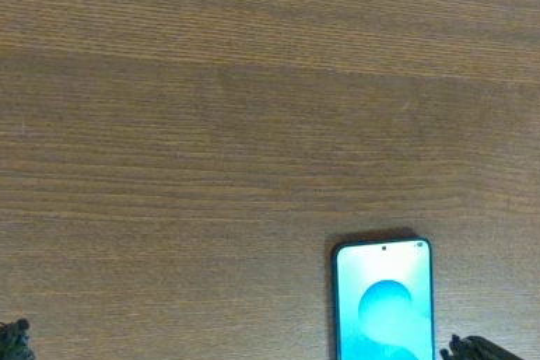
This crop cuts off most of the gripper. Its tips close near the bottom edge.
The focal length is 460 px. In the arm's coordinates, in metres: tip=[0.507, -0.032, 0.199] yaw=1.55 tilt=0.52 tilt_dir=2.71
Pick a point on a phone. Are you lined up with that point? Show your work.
Phone: at (381, 269)
Where the gripper would land: (174, 252)
Error right in the image: about 0.144 m
Error up in the image: about -0.013 m
Image right, in the arm's axes = (cos(yaw), sin(yaw)) = (cos(1.55), sin(1.55)) = (0.021, 1.000)
Image up, in the arm's axes = (-sin(yaw), cos(yaw)) = (-1.000, 0.021)
Move = error right * image right + error up * image up = 0.144 * (0.021, 1.000) + (-0.013) * (-1.000, 0.021) = (0.016, 0.144) m
Target = tip + move = (0.507, -0.032) + (0.016, 0.144) = (0.523, 0.112) m
Length of the move = sqrt(0.016^2 + 0.144^2) = 0.145 m
Lined up (within 0.02 m)? 0.145 >= 0.02, so no
